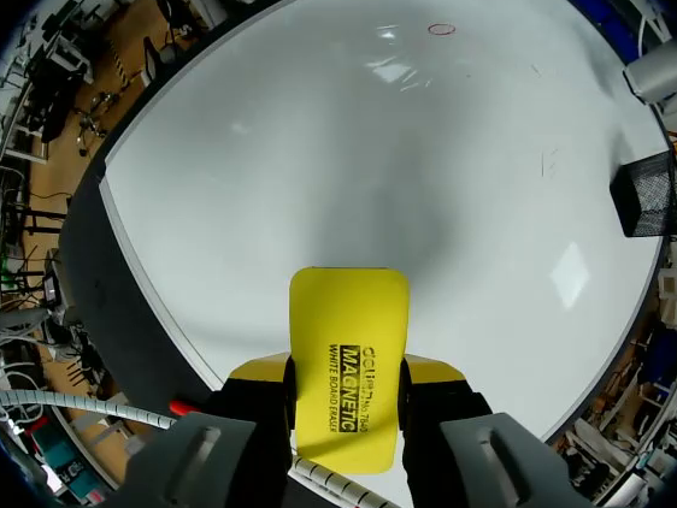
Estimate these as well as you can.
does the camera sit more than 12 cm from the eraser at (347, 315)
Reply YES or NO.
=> NO
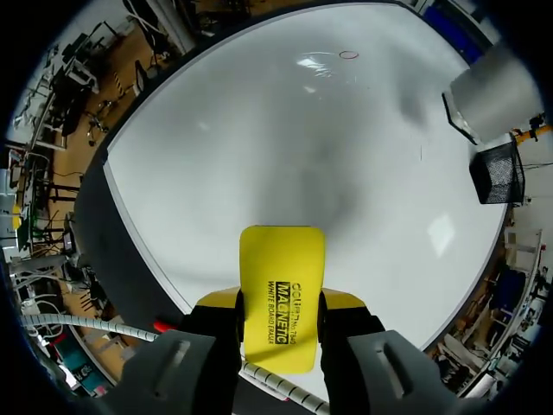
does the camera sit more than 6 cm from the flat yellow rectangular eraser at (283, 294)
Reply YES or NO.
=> YES
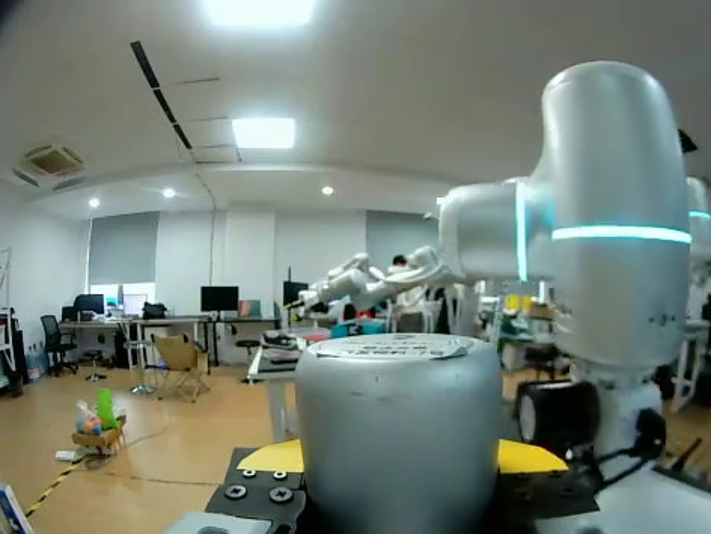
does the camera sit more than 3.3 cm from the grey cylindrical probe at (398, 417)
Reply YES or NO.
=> YES
